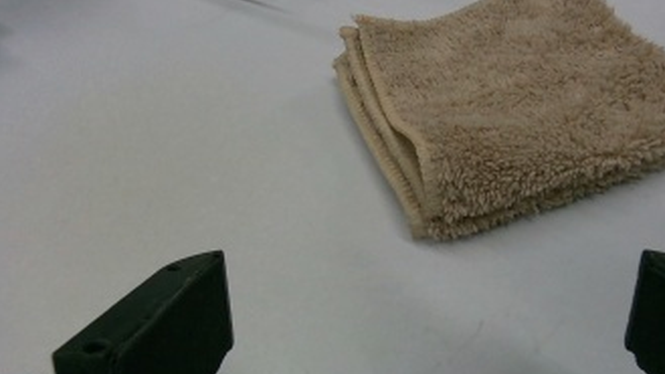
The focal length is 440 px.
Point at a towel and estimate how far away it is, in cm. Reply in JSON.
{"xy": [526, 108], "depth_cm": 17.1}
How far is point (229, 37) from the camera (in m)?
0.28
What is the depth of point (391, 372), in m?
0.14
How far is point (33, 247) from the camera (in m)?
0.19
